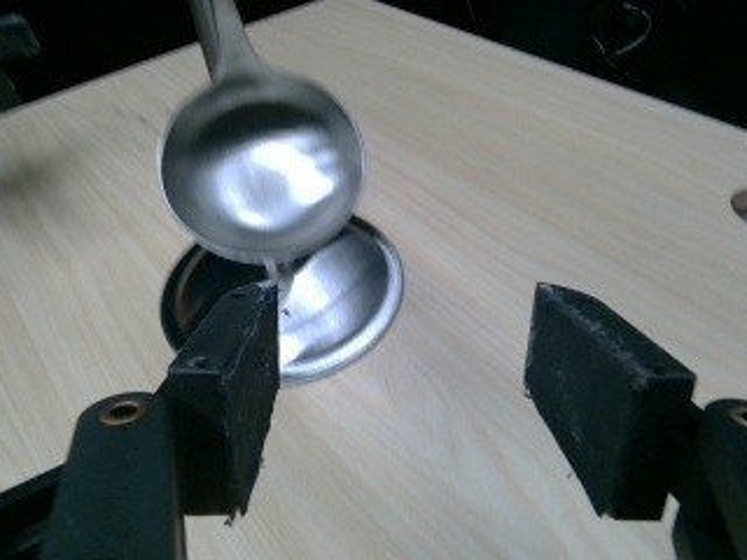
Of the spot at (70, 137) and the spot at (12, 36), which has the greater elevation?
the spot at (12, 36)
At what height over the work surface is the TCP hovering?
5.7 in
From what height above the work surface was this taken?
9.1 in
